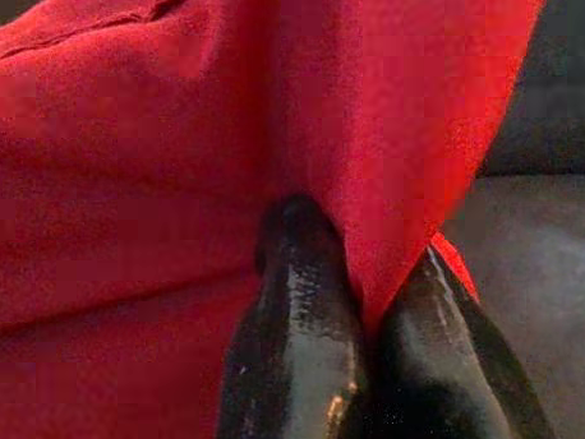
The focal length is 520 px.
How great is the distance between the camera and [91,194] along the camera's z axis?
9.5cm

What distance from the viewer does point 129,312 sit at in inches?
4.15

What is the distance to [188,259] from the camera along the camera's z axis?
10.4 cm

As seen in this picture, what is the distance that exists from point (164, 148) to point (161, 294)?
1.26 inches

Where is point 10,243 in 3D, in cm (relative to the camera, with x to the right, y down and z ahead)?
(-5.4, 0.4, 9.6)

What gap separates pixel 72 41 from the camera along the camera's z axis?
3.60 inches

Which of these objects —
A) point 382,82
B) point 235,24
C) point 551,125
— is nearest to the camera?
point 382,82

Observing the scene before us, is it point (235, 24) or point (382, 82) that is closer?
point (382, 82)

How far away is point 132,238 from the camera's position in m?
0.101

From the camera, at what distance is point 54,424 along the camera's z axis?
10.4cm

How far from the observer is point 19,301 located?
0.101 metres

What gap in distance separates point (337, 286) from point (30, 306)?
0.072 m

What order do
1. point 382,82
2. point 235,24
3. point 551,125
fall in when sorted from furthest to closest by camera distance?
point 551,125
point 235,24
point 382,82

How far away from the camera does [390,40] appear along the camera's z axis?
0.060 metres

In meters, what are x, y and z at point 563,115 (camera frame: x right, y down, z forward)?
(0.348, -0.134, 0.654)

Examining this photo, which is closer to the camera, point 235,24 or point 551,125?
point 235,24

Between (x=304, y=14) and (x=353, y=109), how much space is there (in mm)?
23

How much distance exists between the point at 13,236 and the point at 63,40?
0.039 m

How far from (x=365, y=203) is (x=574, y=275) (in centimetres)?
50.5

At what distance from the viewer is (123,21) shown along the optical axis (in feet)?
0.320

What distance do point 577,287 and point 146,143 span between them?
0.492 m

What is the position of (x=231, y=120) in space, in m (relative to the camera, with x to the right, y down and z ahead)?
(-0.011, -0.018, 0.093)

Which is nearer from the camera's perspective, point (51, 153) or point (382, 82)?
point (382, 82)
